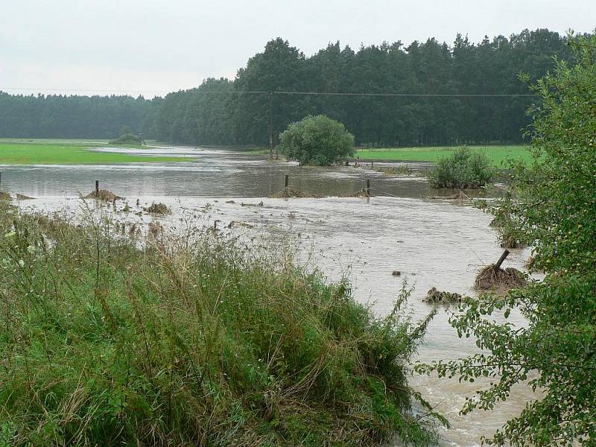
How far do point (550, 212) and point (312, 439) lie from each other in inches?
107

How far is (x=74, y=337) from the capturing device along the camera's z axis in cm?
546

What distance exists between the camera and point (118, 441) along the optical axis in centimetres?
478

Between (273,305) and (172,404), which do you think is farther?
(273,305)

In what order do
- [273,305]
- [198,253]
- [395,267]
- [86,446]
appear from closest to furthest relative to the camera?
[86,446] → [273,305] → [198,253] → [395,267]

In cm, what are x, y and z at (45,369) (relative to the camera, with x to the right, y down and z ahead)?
(-188, 109, 491)

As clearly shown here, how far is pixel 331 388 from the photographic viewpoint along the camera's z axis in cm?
611

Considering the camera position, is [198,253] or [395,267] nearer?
[198,253]

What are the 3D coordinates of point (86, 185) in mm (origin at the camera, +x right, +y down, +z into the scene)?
(-13167, -2383, 41125)

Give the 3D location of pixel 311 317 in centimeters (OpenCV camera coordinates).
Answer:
(13, 94, 661)

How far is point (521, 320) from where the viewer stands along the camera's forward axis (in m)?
11.3

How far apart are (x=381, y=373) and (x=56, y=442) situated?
3626 mm

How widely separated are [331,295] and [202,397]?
253cm

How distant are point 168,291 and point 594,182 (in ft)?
12.5

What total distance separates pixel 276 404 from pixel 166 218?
59.8 ft

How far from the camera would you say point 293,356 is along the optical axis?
20.6 feet

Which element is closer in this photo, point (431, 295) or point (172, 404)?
point (172, 404)

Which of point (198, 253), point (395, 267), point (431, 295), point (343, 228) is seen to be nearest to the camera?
point (198, 253)

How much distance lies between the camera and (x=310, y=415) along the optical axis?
227 inches

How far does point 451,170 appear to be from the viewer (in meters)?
42.6

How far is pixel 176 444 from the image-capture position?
4961 mm

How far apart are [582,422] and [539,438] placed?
31 cm

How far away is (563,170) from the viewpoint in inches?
197
